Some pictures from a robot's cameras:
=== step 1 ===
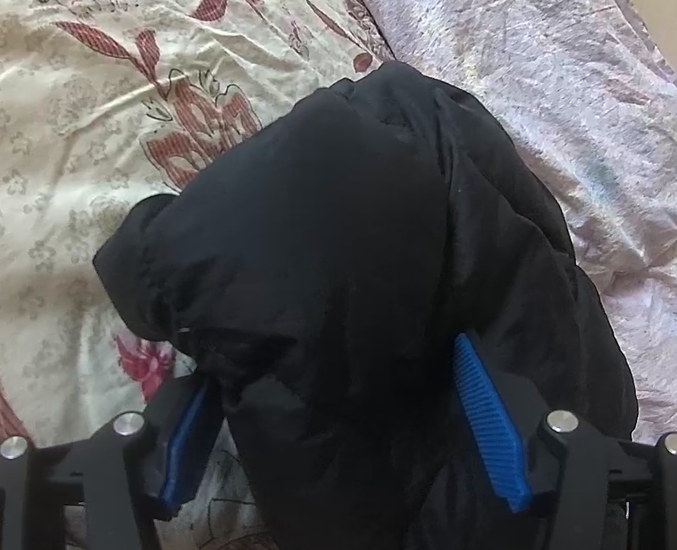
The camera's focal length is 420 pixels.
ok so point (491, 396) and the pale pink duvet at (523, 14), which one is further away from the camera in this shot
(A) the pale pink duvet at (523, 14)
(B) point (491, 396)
(A) the pale pink duvet at (523, 14)
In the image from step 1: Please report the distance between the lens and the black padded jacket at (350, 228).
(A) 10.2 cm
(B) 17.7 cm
(A) 10.2 cm
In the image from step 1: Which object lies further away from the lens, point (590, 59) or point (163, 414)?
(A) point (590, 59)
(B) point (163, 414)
(A) point (590, 59)
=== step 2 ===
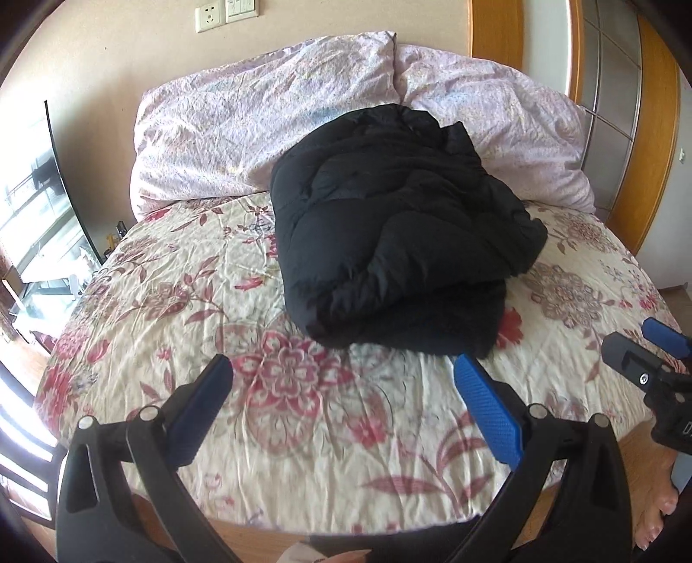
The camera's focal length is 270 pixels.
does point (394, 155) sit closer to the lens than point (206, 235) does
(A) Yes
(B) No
(A) Yes
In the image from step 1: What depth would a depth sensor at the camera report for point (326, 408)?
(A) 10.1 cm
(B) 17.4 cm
(A) 10.1 cm
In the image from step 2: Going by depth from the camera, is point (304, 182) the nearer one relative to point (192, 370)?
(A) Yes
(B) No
(B) No
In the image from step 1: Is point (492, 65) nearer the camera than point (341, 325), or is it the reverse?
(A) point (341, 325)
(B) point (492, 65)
(A) point (341, 325)
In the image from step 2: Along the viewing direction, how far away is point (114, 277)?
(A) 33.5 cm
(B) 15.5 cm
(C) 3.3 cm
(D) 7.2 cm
(A) 33.5 cm
